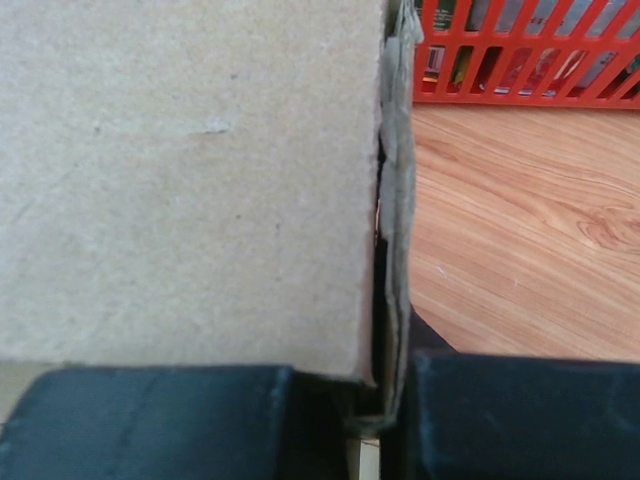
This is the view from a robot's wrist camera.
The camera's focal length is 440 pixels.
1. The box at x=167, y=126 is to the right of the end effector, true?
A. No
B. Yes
A. No
